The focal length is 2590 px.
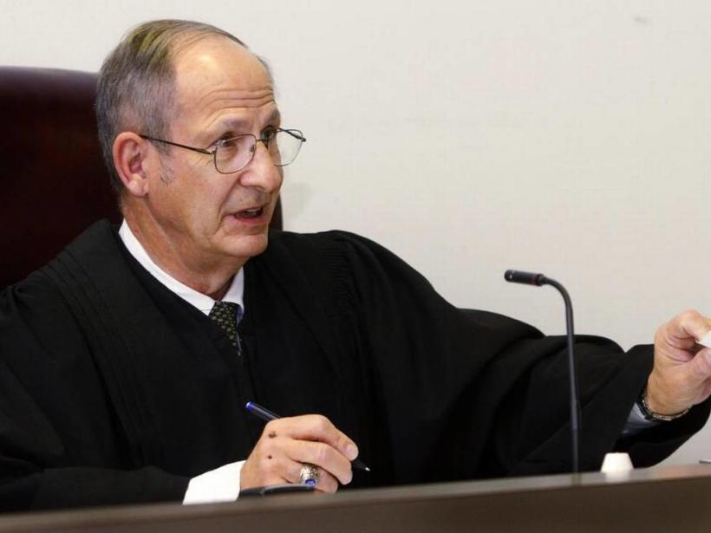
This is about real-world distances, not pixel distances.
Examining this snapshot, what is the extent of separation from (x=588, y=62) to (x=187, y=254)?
177 centimetres

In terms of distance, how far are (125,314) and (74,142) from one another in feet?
1.40

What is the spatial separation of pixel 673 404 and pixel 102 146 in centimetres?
119

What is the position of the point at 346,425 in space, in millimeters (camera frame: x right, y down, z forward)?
(-17, 295, 4777)

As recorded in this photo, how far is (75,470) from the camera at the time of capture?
402 centimetres

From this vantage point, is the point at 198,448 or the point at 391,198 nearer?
the point at 198,448

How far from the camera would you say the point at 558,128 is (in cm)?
616

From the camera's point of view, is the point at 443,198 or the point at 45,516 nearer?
the point at 45,516

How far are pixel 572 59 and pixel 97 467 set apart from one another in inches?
90.8

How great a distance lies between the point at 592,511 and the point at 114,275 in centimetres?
238

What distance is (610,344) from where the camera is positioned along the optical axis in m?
4.84

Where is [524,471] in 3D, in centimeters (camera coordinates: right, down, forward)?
(30, 36, 457)

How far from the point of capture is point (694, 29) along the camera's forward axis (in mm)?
6296

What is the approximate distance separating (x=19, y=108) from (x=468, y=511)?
2.64 metres

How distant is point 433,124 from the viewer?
6.04 m

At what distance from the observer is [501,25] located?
20.0 feet

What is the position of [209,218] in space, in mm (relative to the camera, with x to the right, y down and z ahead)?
(-260, -85, 4611)

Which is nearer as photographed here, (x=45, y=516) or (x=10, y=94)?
(x=45, y=516)

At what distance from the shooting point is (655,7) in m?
6.24

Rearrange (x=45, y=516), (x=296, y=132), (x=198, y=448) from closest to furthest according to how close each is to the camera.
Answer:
(x=45, y=516), (x=198, y=448), (x=296, y=132)

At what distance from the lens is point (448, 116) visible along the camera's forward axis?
238 inches

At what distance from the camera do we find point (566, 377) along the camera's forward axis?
4.62m

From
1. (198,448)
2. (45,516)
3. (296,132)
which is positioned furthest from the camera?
(296,132)
